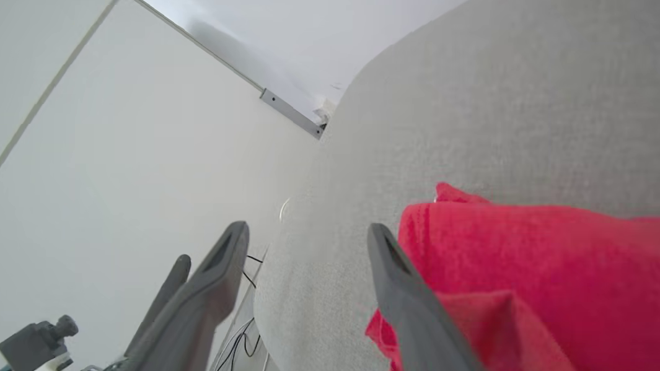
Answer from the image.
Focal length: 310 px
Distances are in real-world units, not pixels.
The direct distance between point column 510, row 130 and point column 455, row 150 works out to 0.040 metres.
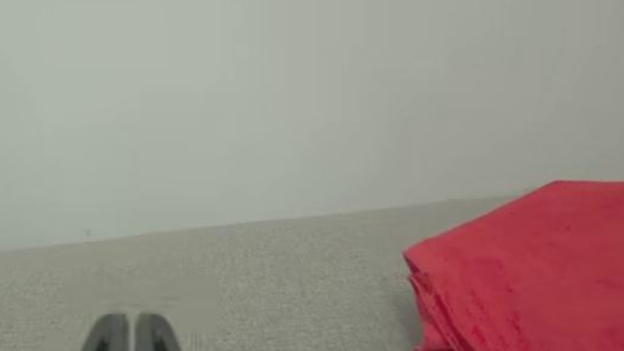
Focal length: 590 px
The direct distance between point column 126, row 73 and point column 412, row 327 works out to 0.400 metres.
